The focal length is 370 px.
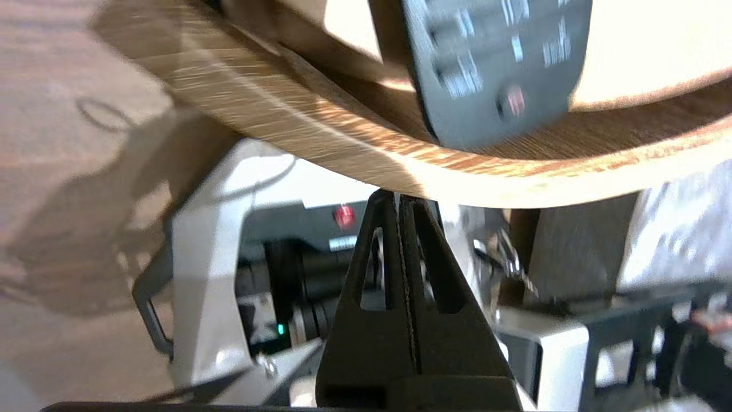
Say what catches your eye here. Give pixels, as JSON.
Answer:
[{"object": "round wooden bedside table", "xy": [319, 142]}, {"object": "dark remote", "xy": [497, 69]}]

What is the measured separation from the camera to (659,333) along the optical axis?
0.381 m

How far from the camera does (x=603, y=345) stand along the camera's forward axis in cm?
35.5

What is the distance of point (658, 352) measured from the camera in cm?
38.9

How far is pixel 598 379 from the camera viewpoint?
1.225 ft
